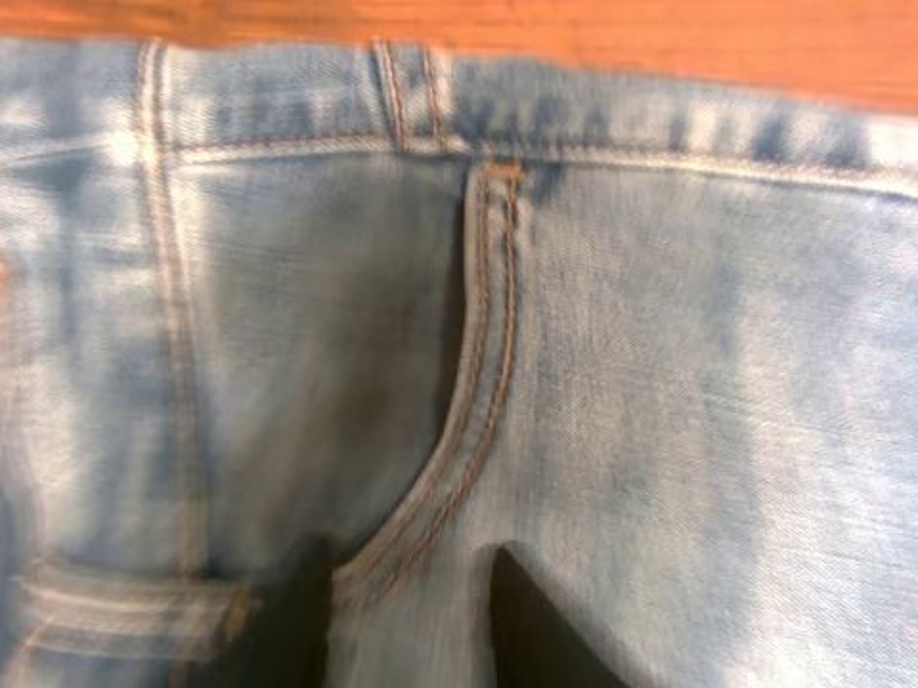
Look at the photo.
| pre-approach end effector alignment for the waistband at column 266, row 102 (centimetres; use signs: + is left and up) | 3, 6 |
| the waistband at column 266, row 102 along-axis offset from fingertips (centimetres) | 7 |
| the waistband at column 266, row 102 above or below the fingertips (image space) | above |
